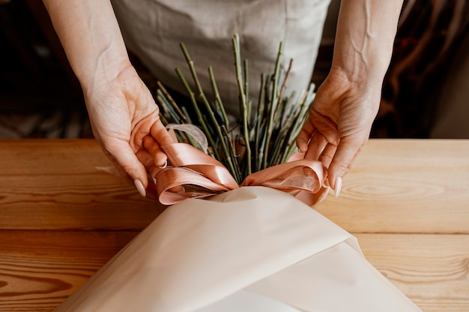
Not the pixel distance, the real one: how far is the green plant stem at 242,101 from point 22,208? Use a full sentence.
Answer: The actual distance between the green plant stem at 242,101 and point 22,208 is close to 34.3 cm.
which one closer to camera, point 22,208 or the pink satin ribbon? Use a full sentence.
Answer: Weighing point 22,208 against the pink satin ribbon for camera distance, the nearer is the pink satin ribbon.
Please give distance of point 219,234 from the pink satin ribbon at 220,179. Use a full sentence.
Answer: The actual distance between point 219,234 and the pink satin ribbon at 220,179 is close to 9.5 cm.
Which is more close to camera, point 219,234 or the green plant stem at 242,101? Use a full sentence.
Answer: In the depth comparison of point 219,234 and the green plant stem at 242,101, the closer one is point 219,234.
